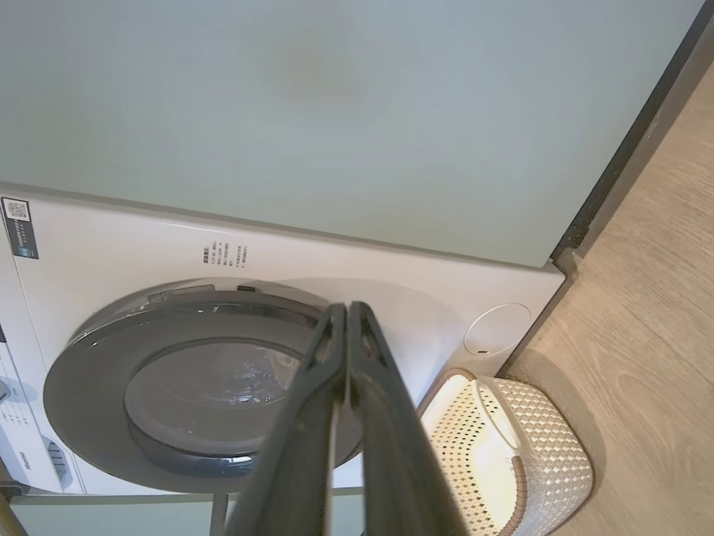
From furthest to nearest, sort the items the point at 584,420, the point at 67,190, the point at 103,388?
the point at 584,420
the point at 103,388
the point at 67,190

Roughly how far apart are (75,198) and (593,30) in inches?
20.51

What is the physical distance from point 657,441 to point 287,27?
57.4cm

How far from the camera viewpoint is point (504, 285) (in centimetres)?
50.4

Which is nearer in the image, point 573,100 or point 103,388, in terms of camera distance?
point 573,100

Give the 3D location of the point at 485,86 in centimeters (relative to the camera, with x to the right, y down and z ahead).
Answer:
(12.4, -17.5, 34.8)

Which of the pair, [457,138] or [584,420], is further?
[584,420]

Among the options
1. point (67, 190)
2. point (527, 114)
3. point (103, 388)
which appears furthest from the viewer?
point (103, 388)

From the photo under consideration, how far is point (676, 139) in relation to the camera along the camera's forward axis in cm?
43.7

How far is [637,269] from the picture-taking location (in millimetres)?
460

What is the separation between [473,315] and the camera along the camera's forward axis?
1.731ft

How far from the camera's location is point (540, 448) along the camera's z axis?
0.45 m

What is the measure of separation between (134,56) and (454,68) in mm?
273

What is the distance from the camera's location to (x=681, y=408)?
0.39m

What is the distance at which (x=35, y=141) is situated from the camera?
0.949 ft

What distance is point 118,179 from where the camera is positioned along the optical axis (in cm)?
32.2

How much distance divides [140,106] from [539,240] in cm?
46.6

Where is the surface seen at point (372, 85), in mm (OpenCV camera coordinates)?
(14, -165, 327)

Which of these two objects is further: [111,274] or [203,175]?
[111,274]

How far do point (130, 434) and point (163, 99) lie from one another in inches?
18.81

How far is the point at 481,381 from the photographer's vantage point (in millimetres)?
499

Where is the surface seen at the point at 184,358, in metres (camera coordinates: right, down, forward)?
(-0.225, 0.118, 0.466)

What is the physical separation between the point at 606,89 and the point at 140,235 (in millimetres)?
507
